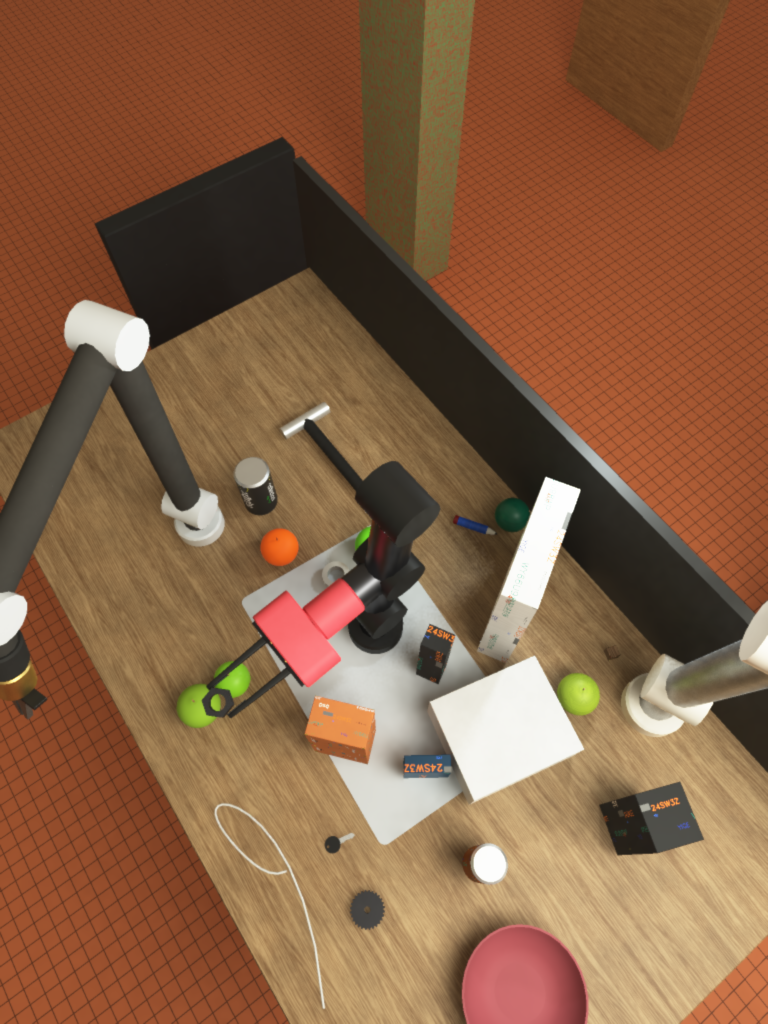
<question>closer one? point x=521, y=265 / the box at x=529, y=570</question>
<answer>the box at x=529, y=570</answer>
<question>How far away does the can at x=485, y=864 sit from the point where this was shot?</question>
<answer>1.018 metres</answer>
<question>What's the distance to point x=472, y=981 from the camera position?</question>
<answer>1.048 metres</answer>
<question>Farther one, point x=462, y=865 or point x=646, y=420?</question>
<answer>point x=646, y=420</answer>
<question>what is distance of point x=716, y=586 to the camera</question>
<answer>1.045 metres</answer>
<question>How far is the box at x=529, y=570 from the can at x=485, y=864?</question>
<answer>0.421 metres</answer>
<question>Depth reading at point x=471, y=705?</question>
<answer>1.166 metres</answer>
